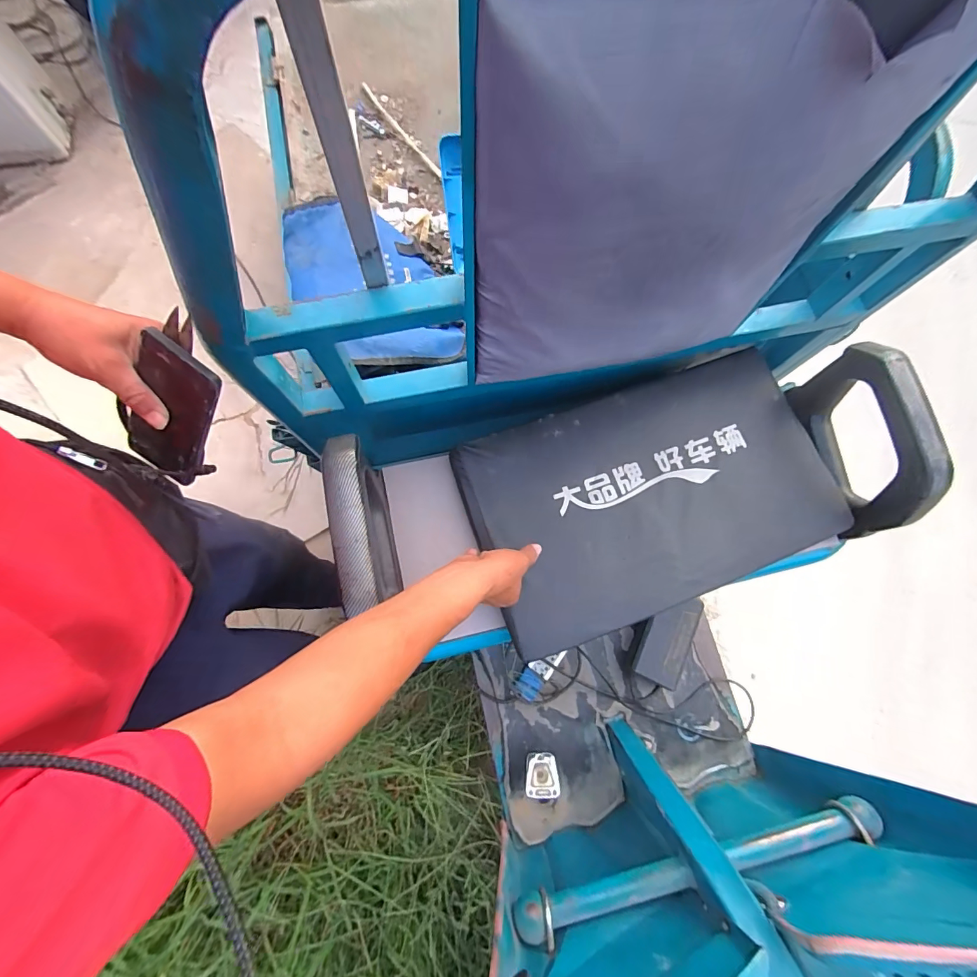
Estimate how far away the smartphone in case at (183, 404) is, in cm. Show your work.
Edge pixels: (180, 344), (167, 475)
True size ≈ 13.3 cm
Size in pixels = √((180 − 167)² + (475 − 344)²) = 132 px
Focal length ≈ 420 px
Depth = focal length × true size / size in pixels = 420 × 13.3 / 132 = 42.3 cm
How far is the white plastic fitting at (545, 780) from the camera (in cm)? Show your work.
Edge pixels: (542, 752), (542, 802)
True size ≈ 10.5 cm
Size in pixels = 802 − 752 = 50 px
Depth = focal length × true size / size in pixels = 420 × 10.5 / 50 = 88.2 cm
